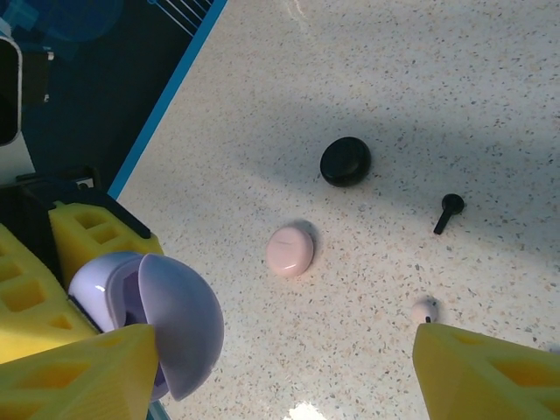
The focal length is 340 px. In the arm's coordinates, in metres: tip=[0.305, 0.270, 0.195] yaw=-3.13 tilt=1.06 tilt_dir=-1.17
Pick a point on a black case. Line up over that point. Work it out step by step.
Black case: at (346, 161)
Spot straight below the gripper: (444, 368)
Gap right in the picture ≈ -0.043 m
Gap up in the picture ≈ 0.175 m
Picture right, in the arm's axes = (cos(yaw), sin(yaw)) = (cos(-3.13), sin(-3.13)) = (-1.000, -0.012)
Picture up, in the arm's axes = (-sin(yaw), cos(yaw)) = (0.012, -1.000)
Move = gap right · picture right + gap up · picture up = -0.043 · (-1.000, -0.012) + 0.175 · (0.012, -1.000) = (0.045, -0.174) m
New position = tip + move = (0.305, 0.270) + (0.045, -0.174) = (0.350, 0.096) m
Distance to move = √(0.045² + (-0.174)²) = 0.180 m
Already lined up (within 0.02 m)? 0.180 ≥ 0.02, so no
